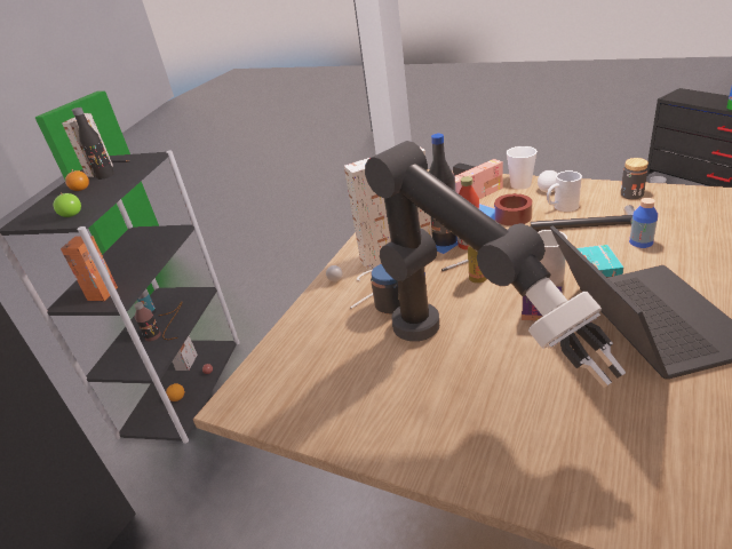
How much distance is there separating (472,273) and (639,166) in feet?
1.963

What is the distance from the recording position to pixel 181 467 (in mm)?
1980

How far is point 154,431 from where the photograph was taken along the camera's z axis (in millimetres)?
2119

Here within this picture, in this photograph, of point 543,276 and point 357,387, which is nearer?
point 543,276

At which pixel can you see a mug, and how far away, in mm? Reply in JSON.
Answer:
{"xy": [566, 191], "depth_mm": 1537}

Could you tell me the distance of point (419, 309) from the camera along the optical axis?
118.3 cm

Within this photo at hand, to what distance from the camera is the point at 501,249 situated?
36.34 inches

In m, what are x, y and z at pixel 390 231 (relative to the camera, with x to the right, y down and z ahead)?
(0.049, -0.085, 1.095)

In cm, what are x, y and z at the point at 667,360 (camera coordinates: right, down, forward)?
(57.1, 16.4, 104.6)

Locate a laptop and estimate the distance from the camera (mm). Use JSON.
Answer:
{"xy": [666, 310], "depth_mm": 1160}

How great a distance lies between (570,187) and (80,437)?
156.8cm

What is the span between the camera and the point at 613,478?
0.877 meters

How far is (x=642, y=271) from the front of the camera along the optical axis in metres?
1.281

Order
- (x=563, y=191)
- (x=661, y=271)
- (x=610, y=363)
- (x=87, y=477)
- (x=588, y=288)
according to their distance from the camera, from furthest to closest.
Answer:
(x=87, y=477)
(x=563, y=191)
(x=661, y=271)
(x=588, y=288)
(x=610, y=363)

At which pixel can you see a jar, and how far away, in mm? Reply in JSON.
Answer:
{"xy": [634, 178], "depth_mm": 1535}

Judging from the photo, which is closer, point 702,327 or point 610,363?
point 610,363

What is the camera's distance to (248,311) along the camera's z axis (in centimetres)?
270.5

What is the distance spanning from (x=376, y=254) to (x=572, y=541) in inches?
32.53

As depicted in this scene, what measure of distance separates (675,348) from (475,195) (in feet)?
1.898

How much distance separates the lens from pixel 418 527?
5.475ft
